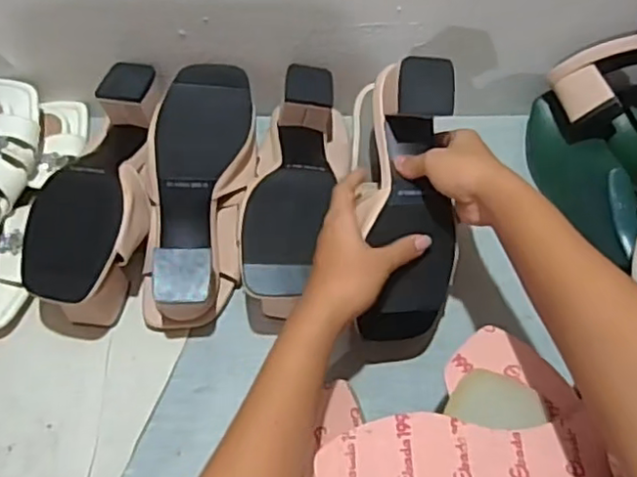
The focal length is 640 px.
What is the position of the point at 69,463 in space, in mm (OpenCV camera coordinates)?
(-204, 186, 559)

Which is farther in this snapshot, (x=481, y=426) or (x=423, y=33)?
(x=423, y=33)

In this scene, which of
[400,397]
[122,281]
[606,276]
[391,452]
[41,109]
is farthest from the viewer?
[41,109]

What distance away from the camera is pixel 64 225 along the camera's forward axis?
56.2cm

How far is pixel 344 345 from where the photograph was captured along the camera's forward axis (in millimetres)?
589

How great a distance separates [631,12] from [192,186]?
43.4 cm

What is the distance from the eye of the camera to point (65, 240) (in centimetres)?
55.7

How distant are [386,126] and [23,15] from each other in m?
0.356

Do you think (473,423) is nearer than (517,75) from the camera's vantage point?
Yes

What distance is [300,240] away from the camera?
0.546 metres

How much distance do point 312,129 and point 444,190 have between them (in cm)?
20.2

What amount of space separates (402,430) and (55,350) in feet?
1.115

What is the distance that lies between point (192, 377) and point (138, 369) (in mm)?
47

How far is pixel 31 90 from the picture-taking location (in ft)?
2.174

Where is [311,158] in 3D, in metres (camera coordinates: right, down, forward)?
(-0.006, -0.079, 0.629)

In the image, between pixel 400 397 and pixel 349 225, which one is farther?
pixel 400 397

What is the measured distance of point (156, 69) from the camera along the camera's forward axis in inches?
25.52

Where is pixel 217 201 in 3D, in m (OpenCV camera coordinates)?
(-0.092, -0.034, 0.601)

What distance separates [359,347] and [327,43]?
29.0cm

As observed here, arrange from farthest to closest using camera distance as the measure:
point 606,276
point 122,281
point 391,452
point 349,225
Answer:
point 122,281 → point 349,225 → point 391,452 → point 606,276

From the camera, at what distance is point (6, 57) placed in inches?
25.21

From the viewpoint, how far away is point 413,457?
42.3 cm

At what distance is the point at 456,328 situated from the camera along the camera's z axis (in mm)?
593
